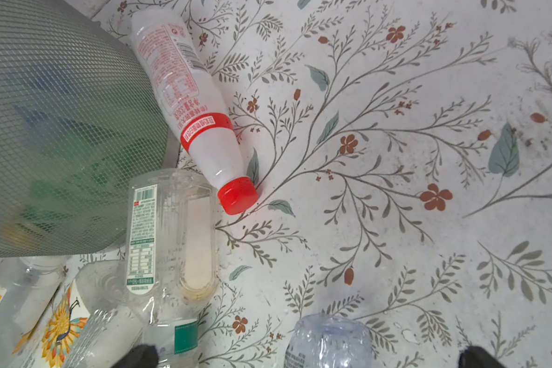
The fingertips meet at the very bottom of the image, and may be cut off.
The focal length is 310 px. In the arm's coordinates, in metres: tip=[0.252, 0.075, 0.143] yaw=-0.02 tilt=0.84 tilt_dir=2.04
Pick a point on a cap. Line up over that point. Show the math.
Cap: at (236, 194)
Spot straight below the gripper: (398, 314)
Gap right in the image ≈ -0.114 m
Gap up in the image ≈ 0.082 m
Image right, in the arm's axes = (cos(yaw), sin(yaw)) = (cos(-0.02), sin(-0.02)) = (1.000, -0.020)
Image up, in the arm's axes = (-sin(yaw), cos(yaw)) = (0.020, 1.000)
Move = gap right × image right + gap up × image up = -0.114 × (1.000, -0.020) + 0.082 × (0.020, 1.000) = (-0.112, 0.084) m
New position = tip + move = (0.252, 0.075) + (-0.112, 0.084) = (0.140, 0.159) m
Length of the move = √((-0.112)² + 0.084²) = 0.140 m
Already lined up (within 0.02 m)? 0.140 ≥ 0.02, so no
